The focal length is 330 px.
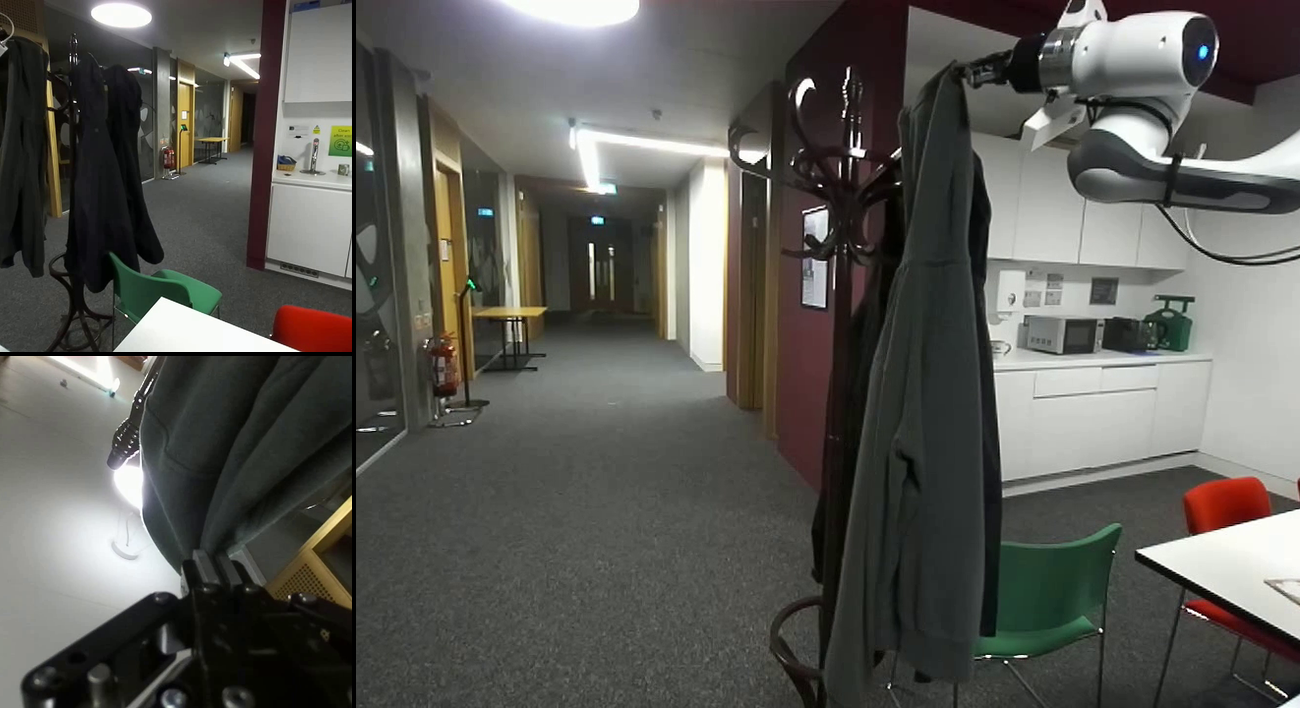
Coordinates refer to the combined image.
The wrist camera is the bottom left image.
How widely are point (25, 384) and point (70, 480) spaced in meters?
1.951

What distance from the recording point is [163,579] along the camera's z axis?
7.234ft

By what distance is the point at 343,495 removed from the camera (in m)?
6.269

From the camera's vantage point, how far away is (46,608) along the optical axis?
1510mm

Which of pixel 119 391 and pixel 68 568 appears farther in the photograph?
pixel 119 391

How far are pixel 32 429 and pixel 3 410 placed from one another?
0.987ft

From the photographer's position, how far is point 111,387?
570.4cm

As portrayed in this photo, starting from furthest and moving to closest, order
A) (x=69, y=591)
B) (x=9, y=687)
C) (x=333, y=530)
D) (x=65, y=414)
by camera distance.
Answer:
1. (x=65, y=414)
2. (x=333, y=530)
3. (x=69, y=591)
4. (x=9, y=687)

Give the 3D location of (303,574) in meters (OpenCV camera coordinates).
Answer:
(0.958, 0.321, 2.636)

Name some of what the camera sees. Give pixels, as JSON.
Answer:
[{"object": "hoodie", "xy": [229, 448]}]

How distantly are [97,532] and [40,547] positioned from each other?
474 mm

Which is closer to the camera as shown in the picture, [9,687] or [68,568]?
[9,687]

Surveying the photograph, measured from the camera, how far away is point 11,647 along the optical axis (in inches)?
50.06

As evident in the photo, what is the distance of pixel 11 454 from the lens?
2367 mm

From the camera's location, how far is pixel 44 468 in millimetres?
2475

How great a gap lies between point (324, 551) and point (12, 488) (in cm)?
233.7

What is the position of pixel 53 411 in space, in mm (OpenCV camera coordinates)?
(-1334, -1319, 3553)

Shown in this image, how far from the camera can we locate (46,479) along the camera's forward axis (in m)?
2.380
